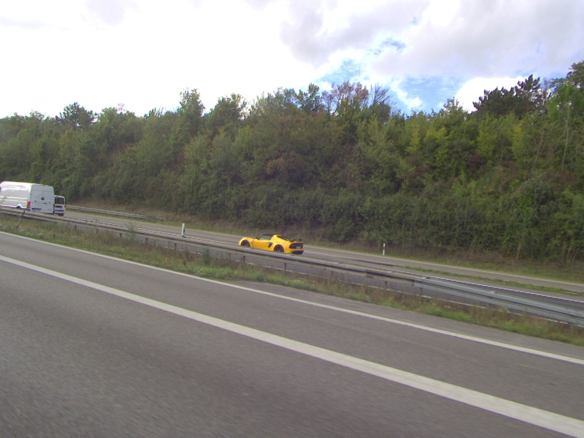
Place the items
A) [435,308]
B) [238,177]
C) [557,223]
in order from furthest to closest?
[238,177] → [557,223] → [435,308]

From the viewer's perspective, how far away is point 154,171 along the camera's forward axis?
53035mm

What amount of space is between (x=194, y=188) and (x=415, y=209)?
24.5 meters

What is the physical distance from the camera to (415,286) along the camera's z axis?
12608mm

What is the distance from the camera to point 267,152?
1875 inches

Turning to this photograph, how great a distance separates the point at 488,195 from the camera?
121 feet

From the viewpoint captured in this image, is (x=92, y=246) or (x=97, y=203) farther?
(x=97, y=203)

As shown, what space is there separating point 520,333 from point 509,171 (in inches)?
1405

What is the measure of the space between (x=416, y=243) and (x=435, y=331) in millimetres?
29044

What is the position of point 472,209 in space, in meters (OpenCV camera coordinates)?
(15.22, -0.74, 34.27)

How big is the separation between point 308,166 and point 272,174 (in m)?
5.25

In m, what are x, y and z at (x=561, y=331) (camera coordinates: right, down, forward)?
(6.05, 2.45, 9.04)

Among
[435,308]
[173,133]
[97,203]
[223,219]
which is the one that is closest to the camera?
[435,308]

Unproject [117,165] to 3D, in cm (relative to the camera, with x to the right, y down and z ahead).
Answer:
(-2358, -694, 5508)

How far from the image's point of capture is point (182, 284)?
9.65 m

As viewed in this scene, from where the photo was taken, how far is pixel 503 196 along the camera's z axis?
36.6 metres

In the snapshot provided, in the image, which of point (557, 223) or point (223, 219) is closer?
point (557, 223)

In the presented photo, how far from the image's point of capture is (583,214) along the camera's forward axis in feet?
103

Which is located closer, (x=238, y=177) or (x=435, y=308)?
(x=435, y=308)

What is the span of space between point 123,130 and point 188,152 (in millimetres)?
19672

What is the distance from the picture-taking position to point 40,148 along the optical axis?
197 feet

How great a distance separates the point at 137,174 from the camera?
5293cm

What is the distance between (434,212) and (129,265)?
29646mm
